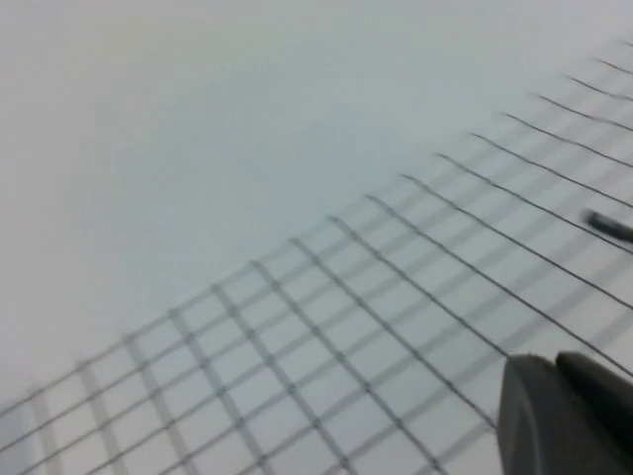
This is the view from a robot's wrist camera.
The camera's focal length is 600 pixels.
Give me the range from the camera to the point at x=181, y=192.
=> 0.561 m
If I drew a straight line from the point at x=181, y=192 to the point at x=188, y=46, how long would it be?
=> 0.135 m
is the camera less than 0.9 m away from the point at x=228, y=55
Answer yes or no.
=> Yes
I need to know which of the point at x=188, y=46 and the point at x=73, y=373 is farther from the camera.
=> The point at x=73, y=373
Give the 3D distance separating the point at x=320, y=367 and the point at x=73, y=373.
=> 0.253 m
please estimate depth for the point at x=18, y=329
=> 0.551 m
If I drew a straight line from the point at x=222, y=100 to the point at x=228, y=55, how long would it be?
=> 0.039 m
